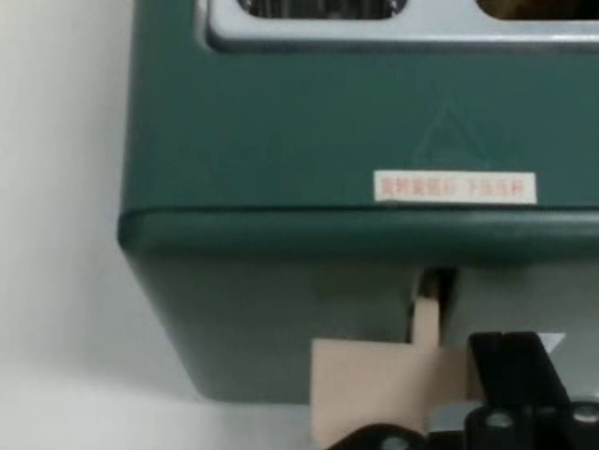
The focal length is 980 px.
Can you see the flat beige lever? Format: JSON

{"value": true}

Estimate the distance between the camera and the spot at pixel (366, 360). Answer in cm. Roughly is fine. Format: JSON

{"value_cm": 22}

